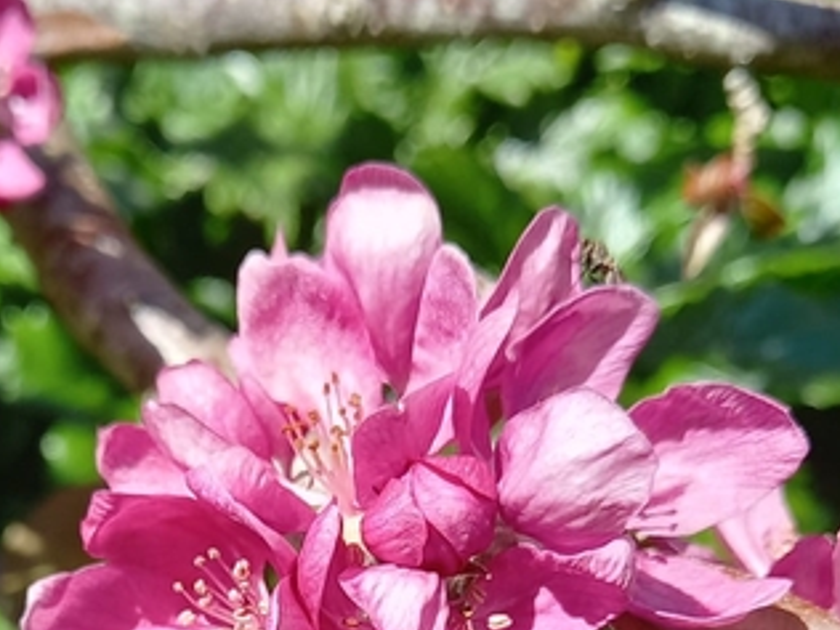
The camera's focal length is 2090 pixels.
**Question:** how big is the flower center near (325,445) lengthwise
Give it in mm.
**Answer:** 11

